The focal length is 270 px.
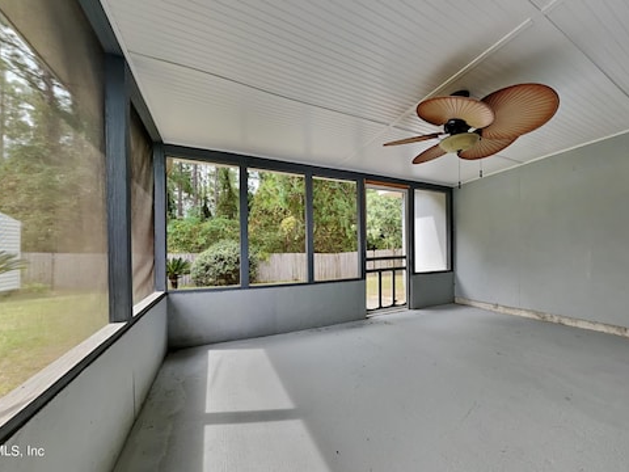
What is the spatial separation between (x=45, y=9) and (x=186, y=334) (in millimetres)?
3236

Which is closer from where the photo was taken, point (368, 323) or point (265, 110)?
point (265, 110)

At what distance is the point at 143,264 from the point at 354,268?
10.2 feet

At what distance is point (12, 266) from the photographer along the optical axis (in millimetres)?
1195

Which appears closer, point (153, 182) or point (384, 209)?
point (153, 182)

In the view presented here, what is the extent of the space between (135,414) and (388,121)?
11.3 feet

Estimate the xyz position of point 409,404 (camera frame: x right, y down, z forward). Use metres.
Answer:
(0.79, 1.35, 2.11)

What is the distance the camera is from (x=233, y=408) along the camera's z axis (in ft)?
7.33

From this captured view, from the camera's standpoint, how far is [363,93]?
244cm

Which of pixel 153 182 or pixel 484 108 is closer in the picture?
pixel 484 108

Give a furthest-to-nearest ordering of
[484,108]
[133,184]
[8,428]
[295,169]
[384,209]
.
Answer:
1. [384,209]
2. [295,169]
3. [133,184]
4. [484,108]
5. [8,428]

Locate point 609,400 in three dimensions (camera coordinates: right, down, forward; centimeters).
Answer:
(241, 134, 196)

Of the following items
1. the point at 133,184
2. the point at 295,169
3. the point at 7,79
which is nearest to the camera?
the point at 7,79

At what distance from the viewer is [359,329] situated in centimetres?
412

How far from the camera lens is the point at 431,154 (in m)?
2.65

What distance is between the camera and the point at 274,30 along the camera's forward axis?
1.81m

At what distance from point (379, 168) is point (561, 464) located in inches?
159

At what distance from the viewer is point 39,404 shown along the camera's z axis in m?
1.13

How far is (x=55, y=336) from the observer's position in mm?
1453

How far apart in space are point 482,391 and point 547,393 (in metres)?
0.52

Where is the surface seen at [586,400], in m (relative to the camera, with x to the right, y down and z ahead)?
(2.23, 1.34, 1.98)

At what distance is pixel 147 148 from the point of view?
3.37 m

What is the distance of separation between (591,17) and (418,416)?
2922mm
